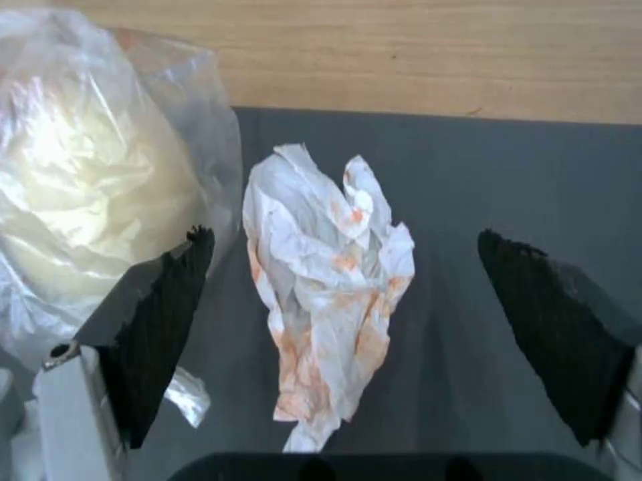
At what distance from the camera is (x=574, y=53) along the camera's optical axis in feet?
0.760

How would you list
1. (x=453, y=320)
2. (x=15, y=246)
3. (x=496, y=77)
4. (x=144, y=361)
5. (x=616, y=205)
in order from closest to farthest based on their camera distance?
(x=144, y=361) → (x=15, y=246) → (x=453, y=320) → (x=616, y=205) → (x=496, y=77)

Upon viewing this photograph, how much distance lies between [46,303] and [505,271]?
0.512 ft

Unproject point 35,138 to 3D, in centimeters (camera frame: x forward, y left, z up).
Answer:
(10.3, 9.1, 2.5)

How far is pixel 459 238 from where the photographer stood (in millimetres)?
163

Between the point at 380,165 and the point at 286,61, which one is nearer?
the point at 380,165

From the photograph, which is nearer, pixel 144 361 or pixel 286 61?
pixel 144 361

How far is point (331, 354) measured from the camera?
11.4cm

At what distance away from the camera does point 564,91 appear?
0.699 ft

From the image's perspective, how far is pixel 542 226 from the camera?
0.544 ft

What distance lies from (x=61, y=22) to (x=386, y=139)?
0.498 ft

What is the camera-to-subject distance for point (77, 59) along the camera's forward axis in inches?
4.05

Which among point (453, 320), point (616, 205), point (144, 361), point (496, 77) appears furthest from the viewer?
point (496, 77)

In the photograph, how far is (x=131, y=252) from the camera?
0.108m

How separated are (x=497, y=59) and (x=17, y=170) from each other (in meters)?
0.268

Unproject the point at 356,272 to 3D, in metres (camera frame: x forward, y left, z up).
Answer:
(0.138, -0.015, -0.010)

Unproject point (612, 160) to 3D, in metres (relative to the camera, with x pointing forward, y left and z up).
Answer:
(0.185, -0.167, 0.035)

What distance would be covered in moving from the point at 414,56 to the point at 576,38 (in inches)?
4.91

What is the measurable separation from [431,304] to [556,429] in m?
0.058

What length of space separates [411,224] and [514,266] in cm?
6.7

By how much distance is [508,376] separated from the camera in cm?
13.4

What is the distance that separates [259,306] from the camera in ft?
0.487

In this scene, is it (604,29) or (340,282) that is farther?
(604,29)
